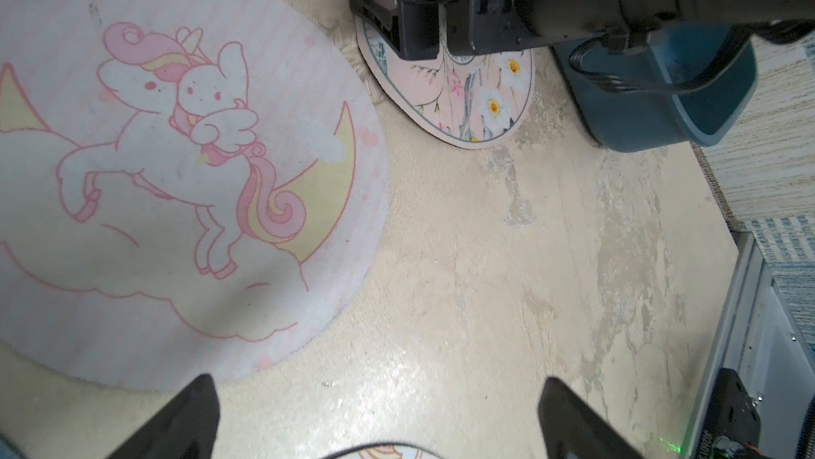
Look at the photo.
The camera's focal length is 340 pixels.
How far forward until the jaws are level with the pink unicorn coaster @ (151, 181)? 2.6 in
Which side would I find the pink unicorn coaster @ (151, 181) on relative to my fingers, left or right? Left
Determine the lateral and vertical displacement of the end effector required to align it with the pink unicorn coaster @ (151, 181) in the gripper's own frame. Left 3.8 in, up 1.2 in
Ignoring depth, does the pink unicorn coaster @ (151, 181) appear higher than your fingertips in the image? Yes
